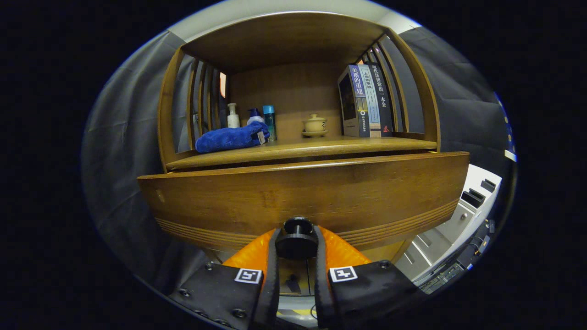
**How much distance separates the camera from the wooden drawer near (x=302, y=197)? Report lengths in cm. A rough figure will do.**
15 cm

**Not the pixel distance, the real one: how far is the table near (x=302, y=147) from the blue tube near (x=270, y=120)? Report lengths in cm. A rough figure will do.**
33 cm

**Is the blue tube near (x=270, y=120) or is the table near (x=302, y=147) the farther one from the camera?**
the blue tube

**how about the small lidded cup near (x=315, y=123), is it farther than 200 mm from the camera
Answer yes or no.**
yes

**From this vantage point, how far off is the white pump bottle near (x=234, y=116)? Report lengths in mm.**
499 mm

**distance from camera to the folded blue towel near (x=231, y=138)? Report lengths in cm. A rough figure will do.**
32 cm

